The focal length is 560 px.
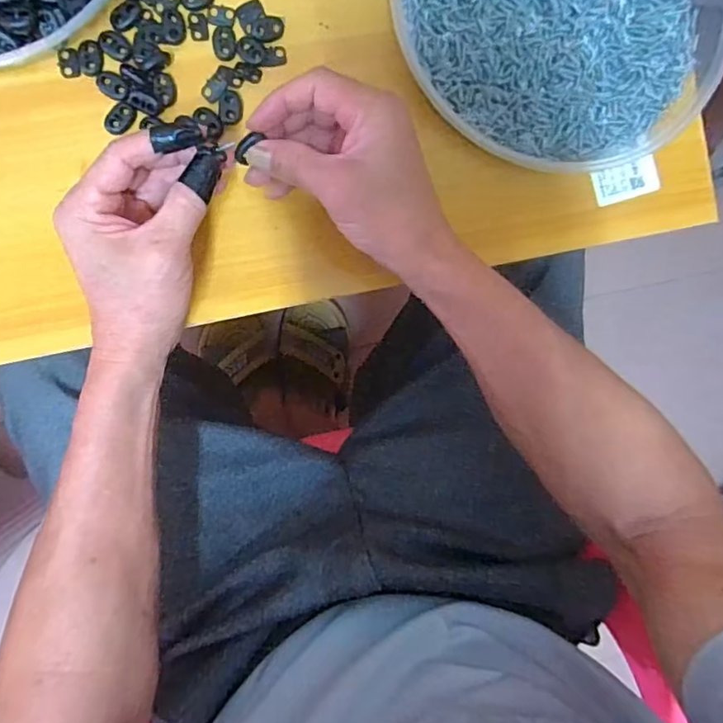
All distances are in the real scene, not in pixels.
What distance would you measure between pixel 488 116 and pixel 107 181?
0.247 m

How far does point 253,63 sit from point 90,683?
0.379m

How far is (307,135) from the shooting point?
0.327 metres

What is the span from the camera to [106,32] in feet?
1.067

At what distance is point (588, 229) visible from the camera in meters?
0.412

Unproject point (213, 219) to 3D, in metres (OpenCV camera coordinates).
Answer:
(-0.099, -0.095, 0.354)

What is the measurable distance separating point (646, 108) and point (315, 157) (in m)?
0.236

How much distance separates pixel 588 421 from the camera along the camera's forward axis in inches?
13.77

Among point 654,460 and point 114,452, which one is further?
point 654,460

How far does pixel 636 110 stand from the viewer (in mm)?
377

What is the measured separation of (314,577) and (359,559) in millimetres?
34

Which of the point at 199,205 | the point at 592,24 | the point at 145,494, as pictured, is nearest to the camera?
the point at 199,205

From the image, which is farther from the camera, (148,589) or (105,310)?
(148,589)

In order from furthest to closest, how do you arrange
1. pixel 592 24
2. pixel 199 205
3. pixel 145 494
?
pixel 592 24, pixel 145 494, pixel 199 205

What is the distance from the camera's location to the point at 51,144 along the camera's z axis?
322mm

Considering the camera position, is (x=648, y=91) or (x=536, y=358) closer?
(x=536, y=358)

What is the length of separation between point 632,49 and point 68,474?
448 mm

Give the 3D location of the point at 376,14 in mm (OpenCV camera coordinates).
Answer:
(10, -234, 358)

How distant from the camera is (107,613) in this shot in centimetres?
31.1

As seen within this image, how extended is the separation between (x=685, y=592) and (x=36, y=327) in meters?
0.404

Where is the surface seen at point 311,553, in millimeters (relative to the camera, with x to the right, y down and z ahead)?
(-37, 134, 405)

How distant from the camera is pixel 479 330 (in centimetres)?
33.9

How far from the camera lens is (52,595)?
298 millimetres
